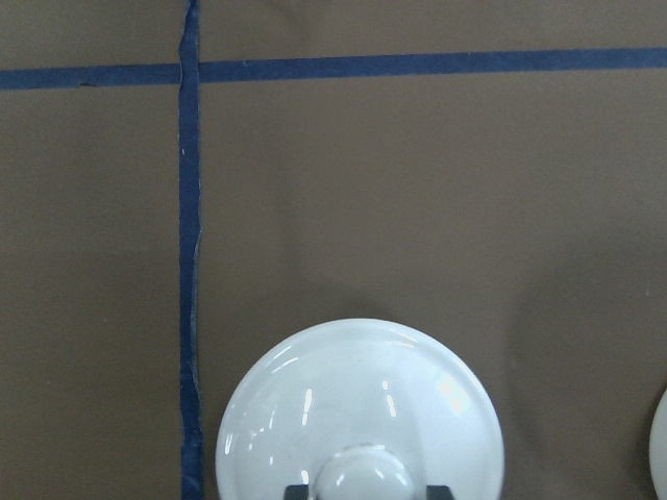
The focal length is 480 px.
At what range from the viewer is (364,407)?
0.195 m

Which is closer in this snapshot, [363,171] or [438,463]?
[438,463]

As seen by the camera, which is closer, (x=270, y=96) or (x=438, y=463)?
(x=438, y=463)

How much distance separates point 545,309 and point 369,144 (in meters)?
0.106

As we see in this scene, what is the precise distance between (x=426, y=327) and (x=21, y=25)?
0.757ft

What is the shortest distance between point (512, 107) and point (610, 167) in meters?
0.051

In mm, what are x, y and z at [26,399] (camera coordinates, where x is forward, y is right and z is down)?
(209, -133, 64)

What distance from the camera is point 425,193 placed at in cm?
21.4

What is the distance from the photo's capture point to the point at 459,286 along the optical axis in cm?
21.1

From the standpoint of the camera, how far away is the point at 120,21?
222mm

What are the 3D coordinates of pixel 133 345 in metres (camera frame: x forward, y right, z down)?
(0.210, -0.087, 0.041)

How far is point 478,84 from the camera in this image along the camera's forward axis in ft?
0.715

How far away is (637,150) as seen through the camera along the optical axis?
215 mm

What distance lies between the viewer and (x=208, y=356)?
0.210 metres

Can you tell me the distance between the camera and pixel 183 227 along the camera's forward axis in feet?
0.701

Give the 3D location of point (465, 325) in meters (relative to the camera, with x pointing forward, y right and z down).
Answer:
(0.209, 0.057, 0.032)

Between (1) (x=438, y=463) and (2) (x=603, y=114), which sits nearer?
(1) (x=438, y=463)

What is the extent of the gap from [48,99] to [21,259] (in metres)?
0.074

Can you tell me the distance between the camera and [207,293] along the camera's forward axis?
0.695 feet

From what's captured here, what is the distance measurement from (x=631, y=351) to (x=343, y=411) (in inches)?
5.03
